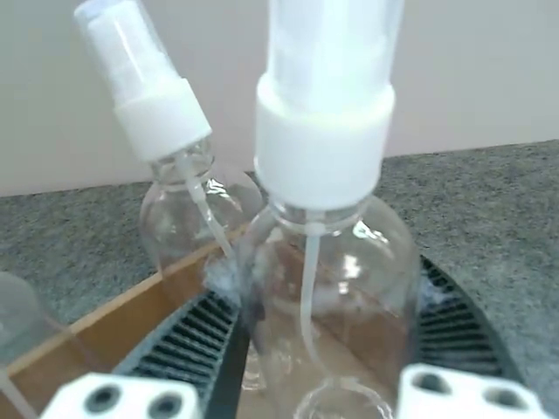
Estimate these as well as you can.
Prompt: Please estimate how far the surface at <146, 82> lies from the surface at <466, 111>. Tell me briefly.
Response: Around 226 mm.

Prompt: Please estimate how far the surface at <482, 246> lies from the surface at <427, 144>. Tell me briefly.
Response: Around 97 mm.

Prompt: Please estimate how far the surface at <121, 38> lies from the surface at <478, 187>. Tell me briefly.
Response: Around 218 mm.

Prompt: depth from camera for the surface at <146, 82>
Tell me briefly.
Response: 101 mm from the camera.

